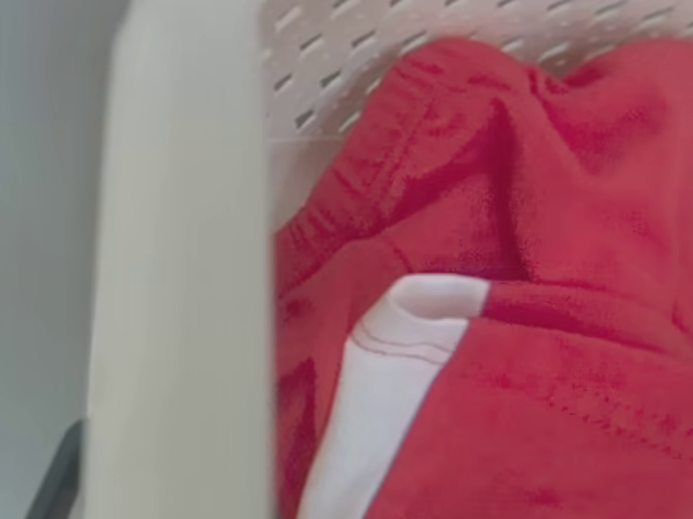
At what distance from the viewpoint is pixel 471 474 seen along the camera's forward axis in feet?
0.49

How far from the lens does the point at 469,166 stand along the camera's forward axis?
0.513ft

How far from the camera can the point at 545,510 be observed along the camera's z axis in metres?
0.15

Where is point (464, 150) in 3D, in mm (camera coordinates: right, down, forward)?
(21, -20, 155)

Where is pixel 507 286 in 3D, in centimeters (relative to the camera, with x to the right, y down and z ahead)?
(2.8, 0.5, 15.0)

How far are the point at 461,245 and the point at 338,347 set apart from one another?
0.03m

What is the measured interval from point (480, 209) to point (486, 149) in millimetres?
12

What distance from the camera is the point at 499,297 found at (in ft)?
0.48

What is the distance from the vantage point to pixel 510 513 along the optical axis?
14.9 cm

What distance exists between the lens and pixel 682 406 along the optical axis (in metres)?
0.15

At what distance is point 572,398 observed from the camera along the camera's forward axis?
150 millimetres

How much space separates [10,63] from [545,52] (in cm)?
13.2

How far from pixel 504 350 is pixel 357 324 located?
0.086 ft

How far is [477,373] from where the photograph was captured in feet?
0.48

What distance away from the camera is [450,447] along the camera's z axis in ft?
0.48

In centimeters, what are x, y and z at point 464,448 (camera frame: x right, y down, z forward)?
(2.1, 3.5, 14.8)

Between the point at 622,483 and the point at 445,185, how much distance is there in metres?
0.06
